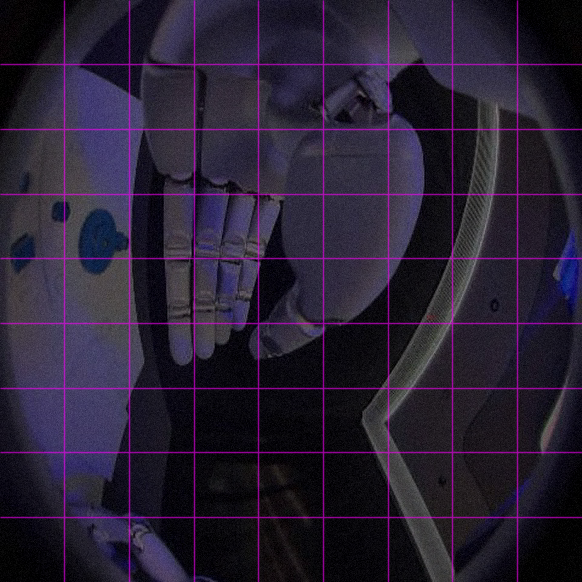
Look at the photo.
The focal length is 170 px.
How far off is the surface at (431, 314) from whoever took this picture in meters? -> Somewhere near 1.12 metres.
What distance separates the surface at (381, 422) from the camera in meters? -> The depth is 1.27 metres.
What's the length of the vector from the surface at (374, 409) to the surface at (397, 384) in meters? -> ~0.31 metres
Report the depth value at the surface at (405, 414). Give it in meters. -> Somewhere near 1.14 metres.
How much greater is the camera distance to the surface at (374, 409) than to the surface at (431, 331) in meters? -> About 0.25 metres.
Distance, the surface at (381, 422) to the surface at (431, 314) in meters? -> It's about 0.95 metres.
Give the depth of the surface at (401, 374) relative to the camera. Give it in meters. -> The depth is 1.23 metres.
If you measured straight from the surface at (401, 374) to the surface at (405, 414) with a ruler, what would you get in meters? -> It comes to 0.32 metres.
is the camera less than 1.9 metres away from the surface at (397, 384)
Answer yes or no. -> Yes
